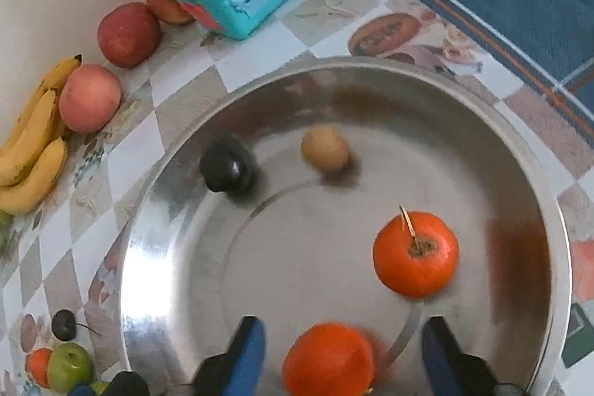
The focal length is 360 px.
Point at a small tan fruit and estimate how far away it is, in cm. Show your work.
Position in the image: (325, 148)
Edge pixels: (312, 127), (339, 174)
Size in pixels = sqrt((339 - 312)**2 + (174 - 127)**2) = 54 px
True size ~ 2.9 cm
Distance = focal length * true size / size in pixels = 360 * 2.9 / 54 = 19.3 cm
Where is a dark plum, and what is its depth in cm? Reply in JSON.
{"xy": [226, 170], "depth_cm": 19.8}
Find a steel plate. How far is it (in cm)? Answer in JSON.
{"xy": [548, 194], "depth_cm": 12.5}
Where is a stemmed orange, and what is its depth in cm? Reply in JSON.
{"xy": [416, 253], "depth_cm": 13.8}
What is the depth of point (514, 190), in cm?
14.0
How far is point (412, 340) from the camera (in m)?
0.16
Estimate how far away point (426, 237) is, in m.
0.14
